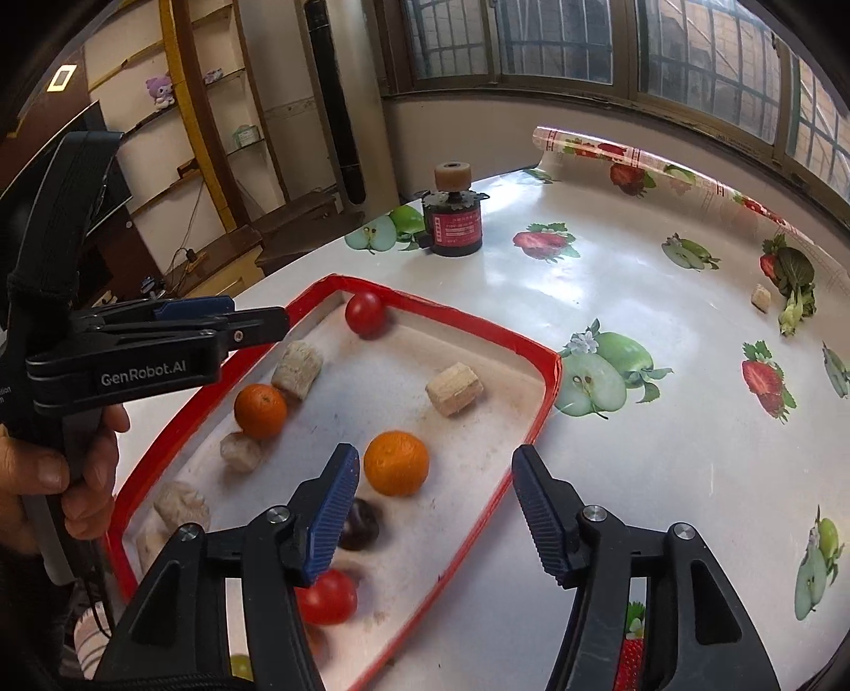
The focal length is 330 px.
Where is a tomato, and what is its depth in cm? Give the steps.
Position in the image: (364, 310)
Edge pixels: (359, 293), (370, 335)
Apparent span = √((370 - 359)² + (335 - 293)²) = 43 px
Real span ≈ 3.3 cm
Distance from the camera = focal length × real span / apparent span = 330 × 3.3 / 43 = 25.3 cm
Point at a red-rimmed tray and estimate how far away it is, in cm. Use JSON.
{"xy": [432, 529], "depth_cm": 15.5}
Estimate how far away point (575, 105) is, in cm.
86.5
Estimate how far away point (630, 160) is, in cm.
30.5
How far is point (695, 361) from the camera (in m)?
0.20
